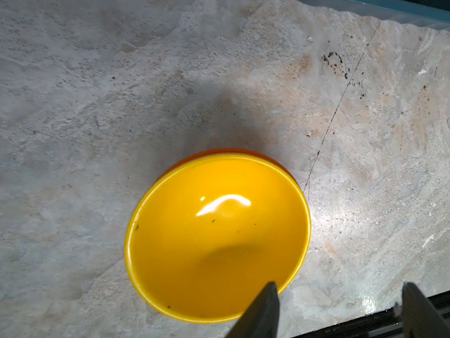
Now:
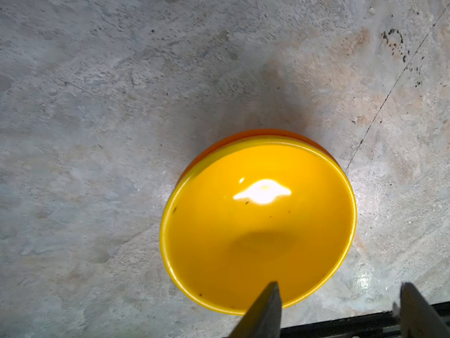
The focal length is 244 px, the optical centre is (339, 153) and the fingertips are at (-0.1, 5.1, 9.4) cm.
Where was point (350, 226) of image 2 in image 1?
[306, 228]
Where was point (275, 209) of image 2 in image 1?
[240, 223]
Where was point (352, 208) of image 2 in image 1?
[305, 210]
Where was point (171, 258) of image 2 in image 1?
[138, 275]
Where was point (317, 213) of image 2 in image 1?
[278, 221]
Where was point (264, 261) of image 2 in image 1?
[234, 274]
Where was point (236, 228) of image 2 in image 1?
[204, 245]
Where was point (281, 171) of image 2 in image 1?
[239, 185]
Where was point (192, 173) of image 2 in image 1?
[150, 193]
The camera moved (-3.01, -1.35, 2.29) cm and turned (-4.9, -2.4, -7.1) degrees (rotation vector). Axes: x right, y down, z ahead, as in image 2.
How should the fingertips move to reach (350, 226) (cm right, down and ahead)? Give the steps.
In image 1: (306, 228)
Lens distortion: small
Corrected for the turn = (306, 228) rotated by (4.9, 2.4, 7.1) degrees = (309, 202)
Disparity in x = 309 - 350 = -41 px
Pixels from centre = 309 - 339 = -30 px
Depth = (focal length × move right - pixels from centre × move ahead) / disparity = (244 × (-3.01) - (-30) × 2.29) / (-41) = (-734.44 - (-68.7)) / (-41) = -665.74 / (-41) = 16.2 cm
Right of the camera ≈ 0.8 cm
Down from the camera ≈ 4.5 cm
Offset = (right, down, depth) - fingertips = (0.8, 4.5, 16.2) - (-0.1, 5.1, 9.4) = (0.9, -0.6, 6.8) cm
If I closed now, would that point be between the fingertips? no
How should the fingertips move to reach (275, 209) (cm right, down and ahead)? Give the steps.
In image 1: (240, 223)
Lens distortion: small
Corrected for the turn = (240, 223) rotated by (4.9, 2.4, 7.1) degrees = (247, 188)
Disparity in x = 247 - 275 = -28 px
Pixels from centre = 247 - 339 = -92 px
Depth = (focal length × move right - pixels from centre × move ahead) / disparity = (244 × (-3.01) - (-92) × 2.29) / (-28) = (-734.44 - (-210.68)) / (-28) = -523.76 / (-28) = 18.7 cm
Right of the camera ≈ -4.9 cm
Down from the camera ≈ 4.0 cm
Offset = (right, down, depth) - fingertips = (-4.9, 4.0, 18.7) - (-0.1, 5.1, 9.4) = (-4.8, -1.1, 9.3) cm
If I closed now, would that point be between the fingertips? no
